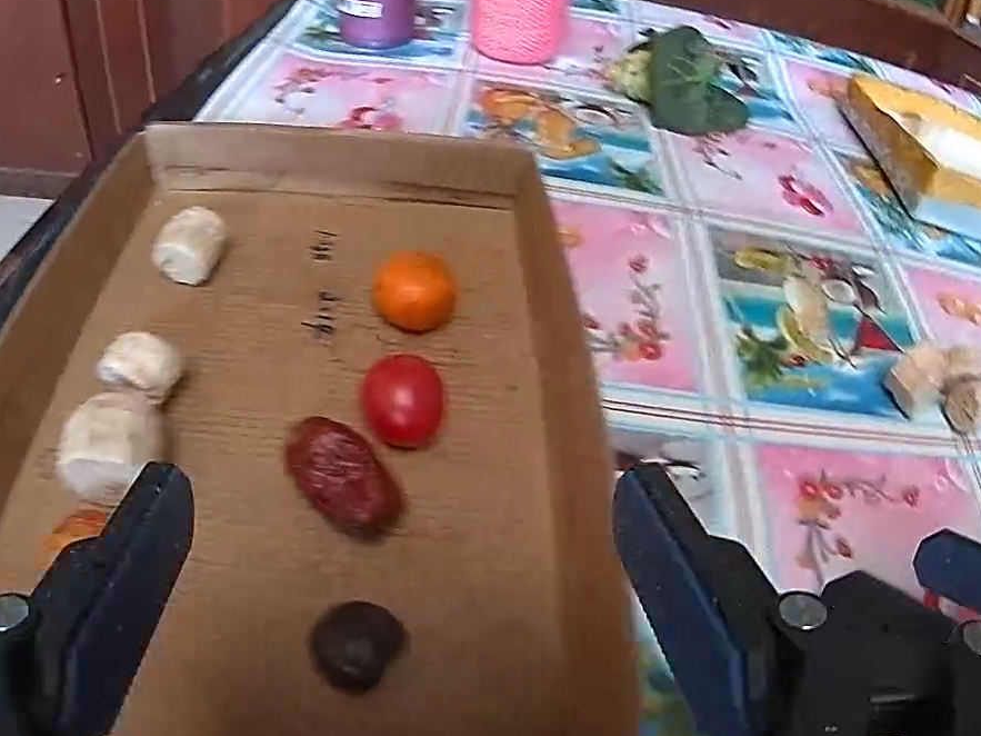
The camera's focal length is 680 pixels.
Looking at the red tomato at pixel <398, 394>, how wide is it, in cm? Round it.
3 cm
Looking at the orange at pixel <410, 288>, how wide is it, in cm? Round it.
3 cm
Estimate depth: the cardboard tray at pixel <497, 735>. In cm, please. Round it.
16 cm
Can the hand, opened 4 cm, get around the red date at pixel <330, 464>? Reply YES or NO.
YES
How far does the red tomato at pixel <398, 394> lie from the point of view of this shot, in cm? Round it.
23 cm
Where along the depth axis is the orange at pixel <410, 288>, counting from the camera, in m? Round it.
0.27 m
